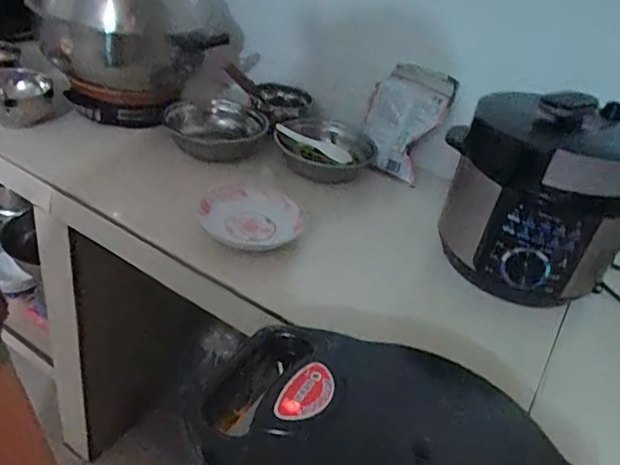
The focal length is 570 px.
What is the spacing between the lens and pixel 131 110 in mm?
1085

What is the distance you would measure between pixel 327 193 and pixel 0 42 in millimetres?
742

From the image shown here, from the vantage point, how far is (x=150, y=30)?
1.031m

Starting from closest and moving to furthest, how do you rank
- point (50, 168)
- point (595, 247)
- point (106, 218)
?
point (595, 247), point (106, 218), point (50, 168)

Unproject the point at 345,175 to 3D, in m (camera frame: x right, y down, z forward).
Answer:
(0.067, -0.107, 1.065)

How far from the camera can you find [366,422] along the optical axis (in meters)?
0.526

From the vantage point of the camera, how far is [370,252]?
1.115m

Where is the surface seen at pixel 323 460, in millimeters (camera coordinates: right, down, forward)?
(12, 198, 491)

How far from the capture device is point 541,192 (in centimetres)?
74.8

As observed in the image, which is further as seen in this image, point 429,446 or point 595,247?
point 595,247

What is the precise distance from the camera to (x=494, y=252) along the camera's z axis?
2.661 ft

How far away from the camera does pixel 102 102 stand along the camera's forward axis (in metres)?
1.075

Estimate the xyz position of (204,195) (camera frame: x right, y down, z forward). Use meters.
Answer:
(-0.181, -0.064, 0.966)

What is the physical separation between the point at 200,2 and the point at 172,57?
113 millimetres

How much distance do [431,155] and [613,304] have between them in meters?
0.373

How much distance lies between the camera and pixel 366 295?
114.4 centimetres

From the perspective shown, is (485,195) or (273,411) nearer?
(273,411)

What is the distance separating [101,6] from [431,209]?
681 millimetres

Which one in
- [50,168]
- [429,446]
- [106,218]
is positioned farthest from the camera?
[50,168]

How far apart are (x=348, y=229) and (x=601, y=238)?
1.590 feet

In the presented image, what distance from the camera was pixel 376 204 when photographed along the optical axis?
106.0 centimetres

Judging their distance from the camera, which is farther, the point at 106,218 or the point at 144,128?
the point at 144,128

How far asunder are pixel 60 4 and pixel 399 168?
681mm
